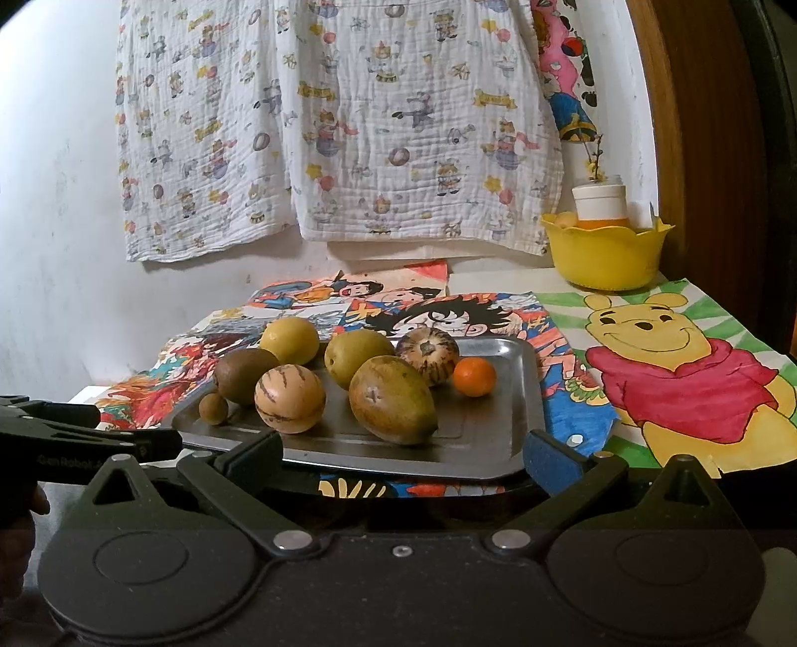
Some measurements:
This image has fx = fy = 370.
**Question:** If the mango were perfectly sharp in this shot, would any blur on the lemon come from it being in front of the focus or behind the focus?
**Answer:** behind the focus

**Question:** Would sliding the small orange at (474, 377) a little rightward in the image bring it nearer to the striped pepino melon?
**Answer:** no

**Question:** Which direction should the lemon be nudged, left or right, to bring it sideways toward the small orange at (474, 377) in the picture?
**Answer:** right

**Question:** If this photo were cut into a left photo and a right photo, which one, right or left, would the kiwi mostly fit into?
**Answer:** left

